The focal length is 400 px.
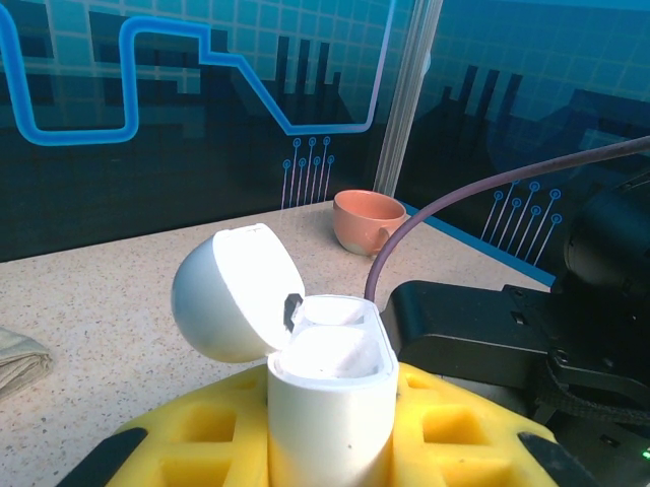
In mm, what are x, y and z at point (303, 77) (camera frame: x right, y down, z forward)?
(-37, -281, 669)

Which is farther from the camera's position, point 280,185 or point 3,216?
point 280,185

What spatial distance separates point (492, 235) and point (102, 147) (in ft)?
2.23

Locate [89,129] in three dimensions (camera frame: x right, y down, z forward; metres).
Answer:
(-0.295, -0.143, 0.492)

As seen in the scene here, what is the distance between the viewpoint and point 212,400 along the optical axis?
2.69 inches

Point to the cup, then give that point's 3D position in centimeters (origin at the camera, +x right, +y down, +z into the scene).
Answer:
(366, 218), at (6.0, -3.6, 58.1)

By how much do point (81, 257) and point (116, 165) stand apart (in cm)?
13.0

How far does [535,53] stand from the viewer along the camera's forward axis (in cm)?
65.0

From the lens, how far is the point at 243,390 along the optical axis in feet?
0.24

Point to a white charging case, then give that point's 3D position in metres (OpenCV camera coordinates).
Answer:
(330,401), at (0.001, 0.022, 0.054)

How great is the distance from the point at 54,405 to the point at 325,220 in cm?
50.2

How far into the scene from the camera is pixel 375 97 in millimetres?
801

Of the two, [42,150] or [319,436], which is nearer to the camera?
[319,436]

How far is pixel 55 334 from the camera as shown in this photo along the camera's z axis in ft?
1.30

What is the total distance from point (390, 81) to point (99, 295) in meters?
0.66

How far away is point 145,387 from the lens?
36.0 cm

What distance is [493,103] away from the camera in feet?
2.36

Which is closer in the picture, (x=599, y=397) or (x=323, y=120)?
(x=599, y=397)

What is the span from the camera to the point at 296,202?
2.574ft
